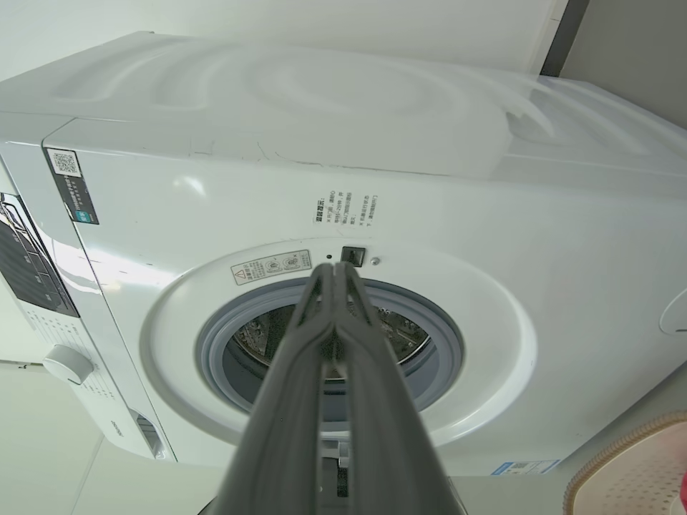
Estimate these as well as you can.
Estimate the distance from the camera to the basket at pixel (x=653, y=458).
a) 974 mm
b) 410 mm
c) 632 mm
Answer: b)
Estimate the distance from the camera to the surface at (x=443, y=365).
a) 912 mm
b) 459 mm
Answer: b)
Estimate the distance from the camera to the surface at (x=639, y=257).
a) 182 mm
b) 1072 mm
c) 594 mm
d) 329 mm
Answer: d)
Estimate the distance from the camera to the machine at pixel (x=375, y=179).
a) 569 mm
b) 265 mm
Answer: b)
